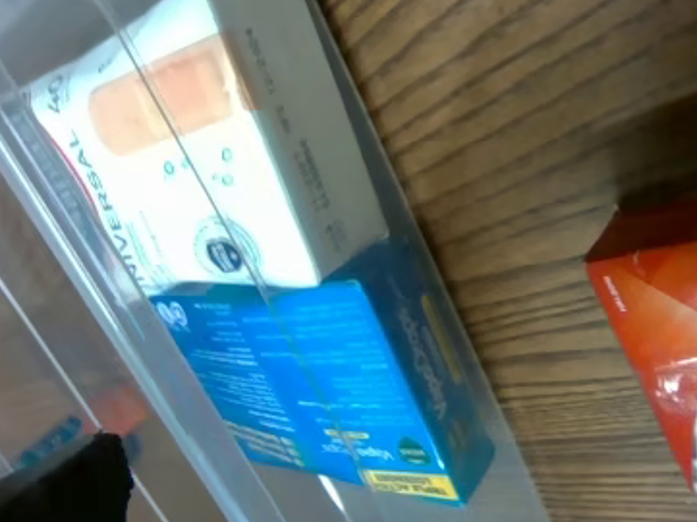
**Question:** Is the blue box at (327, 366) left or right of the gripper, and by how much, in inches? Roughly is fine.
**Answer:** 1 in left

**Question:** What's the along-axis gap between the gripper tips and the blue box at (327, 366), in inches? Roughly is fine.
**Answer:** 3 in

